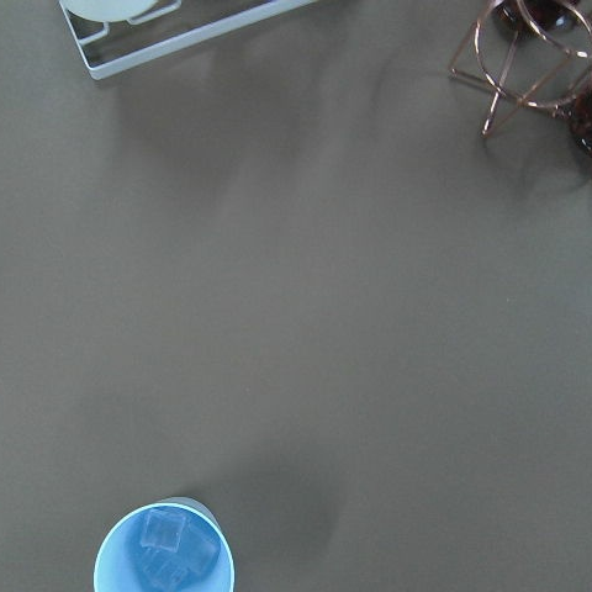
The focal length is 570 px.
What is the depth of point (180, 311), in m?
0.412
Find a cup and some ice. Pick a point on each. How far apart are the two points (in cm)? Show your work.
Cup: at (115, 574), depth ≈ 33.4 cm
Ice: at (164, 524), depth ≈ 36.0 cm
Offset across the image ≈ 3.1 cm
Depth offset = 36.0 - 33.4 = 2.6 cm
Straight-line distance = sqrt(offset across the image^2 + depth offset^2) = sqrt(3.1^2 + 2.6^2) = 4.0 cm
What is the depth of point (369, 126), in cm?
43.5
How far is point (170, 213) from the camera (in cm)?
42.3
